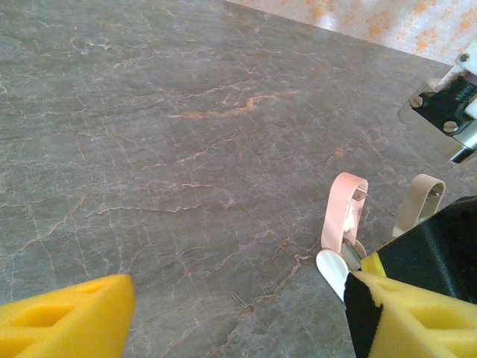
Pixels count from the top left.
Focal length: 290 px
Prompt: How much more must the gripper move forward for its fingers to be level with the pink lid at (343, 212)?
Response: Close to 0.095 m.

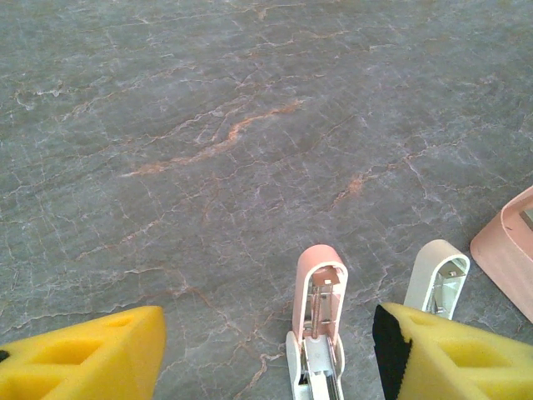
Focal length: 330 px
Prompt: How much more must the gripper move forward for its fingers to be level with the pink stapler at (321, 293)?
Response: Close to 0.058 m.

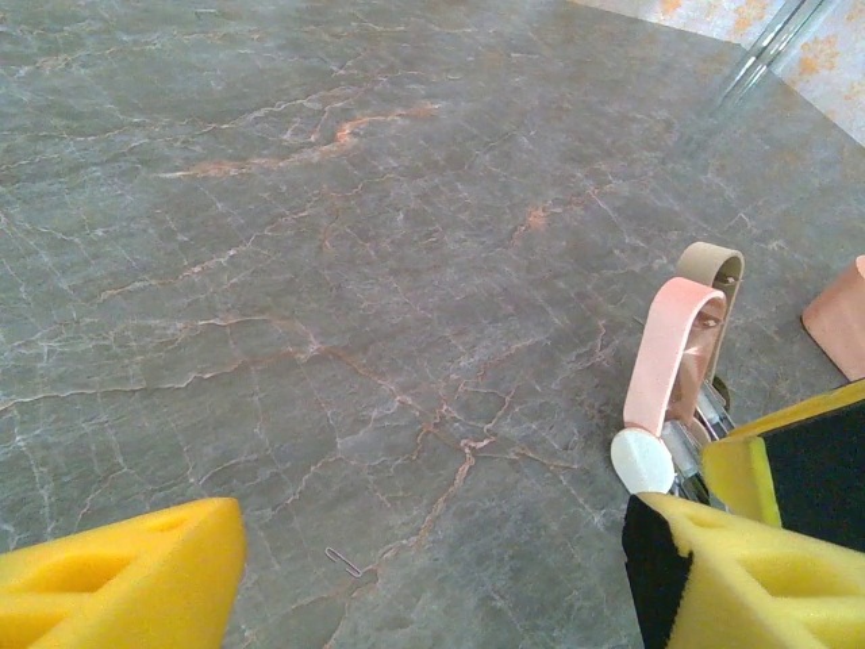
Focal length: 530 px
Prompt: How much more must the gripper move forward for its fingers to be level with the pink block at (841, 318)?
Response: Close to 0.203 m.

